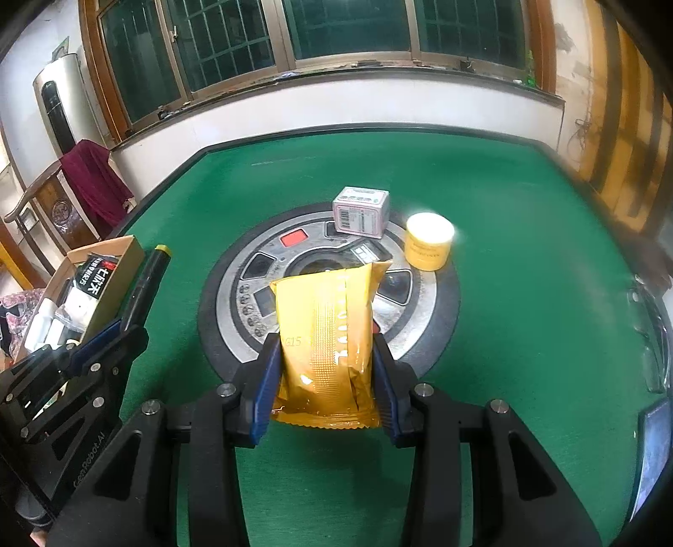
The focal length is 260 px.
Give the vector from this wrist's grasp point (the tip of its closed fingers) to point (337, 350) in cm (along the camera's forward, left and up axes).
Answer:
(-2.9, -0.4, 0.8)

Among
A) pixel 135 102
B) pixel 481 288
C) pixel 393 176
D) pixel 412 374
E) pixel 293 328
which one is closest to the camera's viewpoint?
pixel 412 374

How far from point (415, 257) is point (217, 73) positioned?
4.943ft

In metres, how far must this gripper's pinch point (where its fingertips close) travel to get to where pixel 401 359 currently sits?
0.055

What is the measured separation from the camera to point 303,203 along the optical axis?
11.44 inches

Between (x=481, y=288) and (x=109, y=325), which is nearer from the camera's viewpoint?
(x=109, y=325)

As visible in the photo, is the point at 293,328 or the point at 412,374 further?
the point at 293,328

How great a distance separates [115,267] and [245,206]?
183 millimetres

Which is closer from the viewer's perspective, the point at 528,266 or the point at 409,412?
the point at 409,412

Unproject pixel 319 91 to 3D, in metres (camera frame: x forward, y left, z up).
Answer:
(0.906, 0.016, 0.793)

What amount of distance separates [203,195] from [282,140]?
21.7cm

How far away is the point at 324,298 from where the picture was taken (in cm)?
10.9

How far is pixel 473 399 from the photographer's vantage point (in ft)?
0.413

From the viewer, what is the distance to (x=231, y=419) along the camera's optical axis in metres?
0.067

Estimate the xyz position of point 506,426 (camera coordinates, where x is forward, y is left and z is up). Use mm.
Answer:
(54, -55, -45)

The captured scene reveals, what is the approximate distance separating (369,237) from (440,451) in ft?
0.648

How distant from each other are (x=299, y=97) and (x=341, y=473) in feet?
4.002

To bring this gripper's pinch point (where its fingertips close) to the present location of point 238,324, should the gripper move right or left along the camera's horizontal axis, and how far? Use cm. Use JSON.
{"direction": "left", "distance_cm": 6.5}

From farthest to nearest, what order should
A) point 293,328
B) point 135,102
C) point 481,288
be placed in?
point 135,102, point 481,288, point 293,328

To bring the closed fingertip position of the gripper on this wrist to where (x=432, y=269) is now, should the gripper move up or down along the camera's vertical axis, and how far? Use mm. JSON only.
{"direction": "up", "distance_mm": 43}

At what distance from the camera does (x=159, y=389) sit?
0.520ft

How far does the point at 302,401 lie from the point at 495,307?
0.154 meters

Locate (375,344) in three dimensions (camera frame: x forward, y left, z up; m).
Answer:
(0.104, -0.022, -0.028)

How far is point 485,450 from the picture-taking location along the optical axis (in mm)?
54

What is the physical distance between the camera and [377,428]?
0.127m

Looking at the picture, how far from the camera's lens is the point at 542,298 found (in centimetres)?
15.8

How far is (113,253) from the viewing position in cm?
26.3
